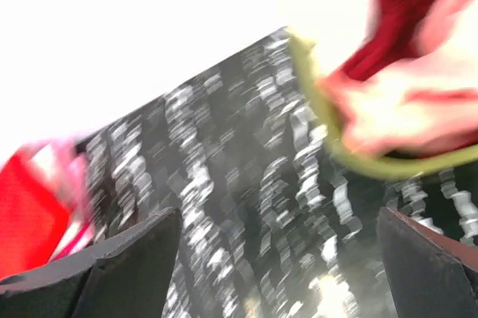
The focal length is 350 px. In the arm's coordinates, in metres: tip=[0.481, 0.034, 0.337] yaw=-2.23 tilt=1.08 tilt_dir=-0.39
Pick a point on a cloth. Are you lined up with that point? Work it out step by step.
Cloth: at (457, 70)
Where the gripper would land if it went straight down: (396, 220)
Offset right in the image ≈ 0.079 m
Offset up in the image ≈ 0.115 m
Image right, in the arm's axes = (cos(yaw), sin(yaw)) = (cos(-2.23), sin(-2.23)) = (-0.612, -0.790)
Image up, in the arm's axes = (-sin(yaw), cos(yaw)) = (0.790, -0.612)
Move = offset right × image right + offset up × image up = 0.079 × (-0.612, -0.790) + 0.115 × (0.790, -0.612) = (0.043, -0.133) m
Goal = tip + move = (0.481, 0.034) + (0.043, -0.133) = (0.524, -0.099) m
Distance to move = √(0.043² + (-0.133)²) = 0.140 m
Lined up (within 0.02 m)? 0.140 ≥ 0.02, so no
